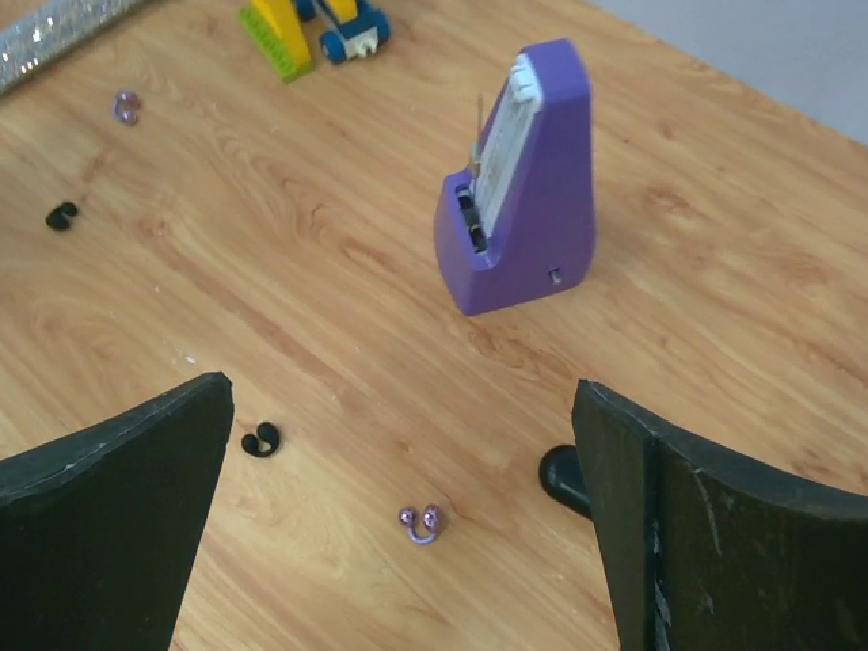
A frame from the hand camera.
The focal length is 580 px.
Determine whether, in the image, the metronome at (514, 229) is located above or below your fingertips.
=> above
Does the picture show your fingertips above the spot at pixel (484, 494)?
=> yes
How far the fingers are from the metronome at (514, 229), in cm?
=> 23.5
